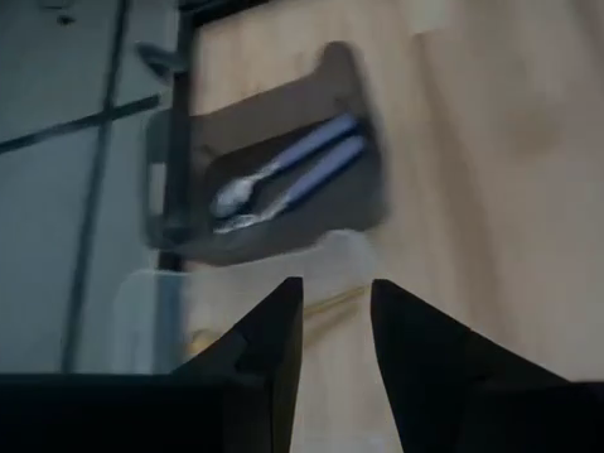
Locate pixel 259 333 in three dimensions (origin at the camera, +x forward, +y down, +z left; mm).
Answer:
(73, 19, 8)

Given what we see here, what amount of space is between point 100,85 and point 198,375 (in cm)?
221.7

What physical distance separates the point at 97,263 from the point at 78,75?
1.048 meters

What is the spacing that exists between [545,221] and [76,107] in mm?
2138

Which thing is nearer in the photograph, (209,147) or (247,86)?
(209,147)

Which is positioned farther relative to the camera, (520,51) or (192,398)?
(520,51)

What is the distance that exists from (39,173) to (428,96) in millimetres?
1985

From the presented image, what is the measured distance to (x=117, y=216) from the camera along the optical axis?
5.319 feet

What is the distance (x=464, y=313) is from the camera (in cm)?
29.4

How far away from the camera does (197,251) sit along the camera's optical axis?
0.363 meters

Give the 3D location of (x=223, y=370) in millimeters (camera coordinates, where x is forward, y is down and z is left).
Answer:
(60, 21, 11)

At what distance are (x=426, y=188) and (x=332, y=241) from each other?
0.090m

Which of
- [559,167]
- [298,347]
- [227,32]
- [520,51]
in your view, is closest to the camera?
[298,347]

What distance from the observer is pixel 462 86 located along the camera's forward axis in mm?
360

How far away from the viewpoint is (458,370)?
0.061 m

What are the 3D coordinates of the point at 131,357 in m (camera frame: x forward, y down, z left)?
(0.305, 0.098, 0.128)

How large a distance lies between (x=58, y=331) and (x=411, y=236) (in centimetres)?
159.2

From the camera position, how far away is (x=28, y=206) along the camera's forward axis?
180.6 cm

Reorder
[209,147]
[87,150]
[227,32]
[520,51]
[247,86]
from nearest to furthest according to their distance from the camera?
[520,51]
[209,147]
[247,86]
[227,32]
[87,150]

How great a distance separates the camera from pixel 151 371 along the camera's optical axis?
1.054 ft

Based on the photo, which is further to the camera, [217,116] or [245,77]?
[245,77]

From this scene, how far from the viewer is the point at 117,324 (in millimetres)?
299

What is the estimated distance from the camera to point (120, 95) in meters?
1.870
